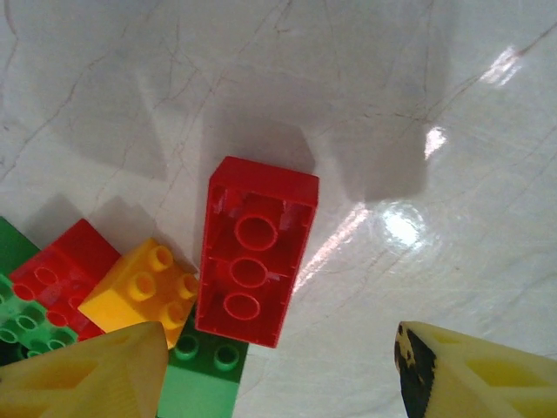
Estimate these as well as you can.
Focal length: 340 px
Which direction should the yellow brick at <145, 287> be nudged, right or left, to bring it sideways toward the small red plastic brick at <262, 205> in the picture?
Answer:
Right
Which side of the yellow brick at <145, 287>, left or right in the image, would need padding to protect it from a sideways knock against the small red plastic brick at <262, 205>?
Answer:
Right
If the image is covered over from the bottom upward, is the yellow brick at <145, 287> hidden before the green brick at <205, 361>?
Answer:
No
